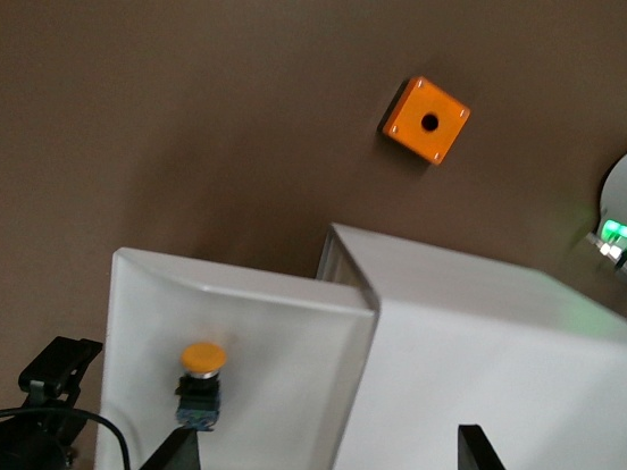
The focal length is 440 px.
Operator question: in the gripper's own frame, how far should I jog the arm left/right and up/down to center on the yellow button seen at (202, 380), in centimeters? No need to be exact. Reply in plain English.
In the gripper's frame, pointing the fingers straight at the yellow button seen at (202, 380) calls for a shift of 13 centimeters left and 6 centimeters down.
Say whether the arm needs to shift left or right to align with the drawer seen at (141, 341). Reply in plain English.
Relative to the gripper, the drawer seen at (141, 341) is on the left.
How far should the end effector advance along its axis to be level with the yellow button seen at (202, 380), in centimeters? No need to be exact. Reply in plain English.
Ignoring sideways offset, the yellow button seen at (202, 380) is ahead of the fingertips along the gripper's axis by 22 centimeters.
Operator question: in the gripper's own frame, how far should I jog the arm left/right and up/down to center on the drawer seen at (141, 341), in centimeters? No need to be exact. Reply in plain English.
To line the gripper up with the drawer seen at (141, 341) in its own frame, it should move 18 centimeters left and 3 centimeters down.
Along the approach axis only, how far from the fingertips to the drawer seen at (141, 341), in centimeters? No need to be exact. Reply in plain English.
The gripper's remaining advance to be level with the drawer seen at (141, 341) is 23 centimeters.
